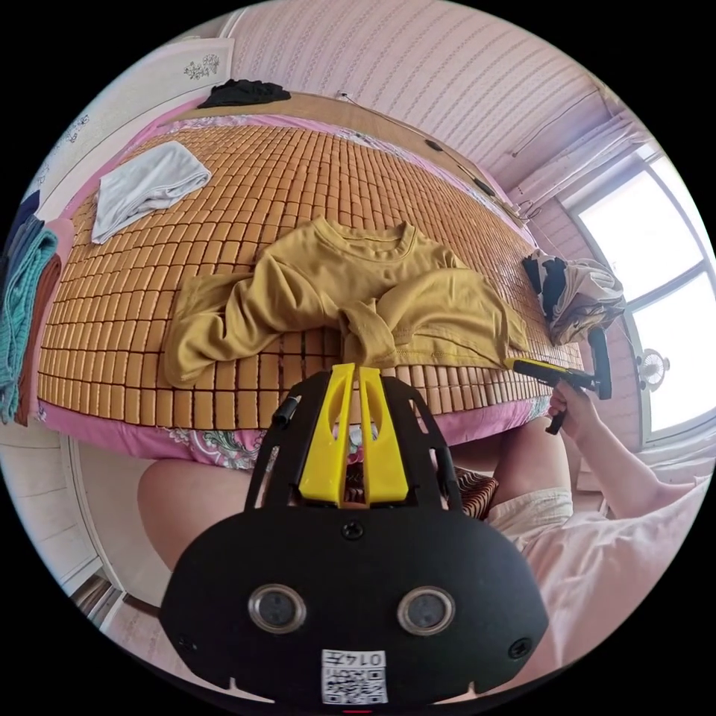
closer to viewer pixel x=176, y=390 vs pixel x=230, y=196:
Pixel x=176, y=390
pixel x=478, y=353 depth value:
0.418m
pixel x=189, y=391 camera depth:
0.209m
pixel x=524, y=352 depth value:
0.527m
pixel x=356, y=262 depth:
0.347m
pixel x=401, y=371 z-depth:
0.328m
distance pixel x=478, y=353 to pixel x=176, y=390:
0.540m
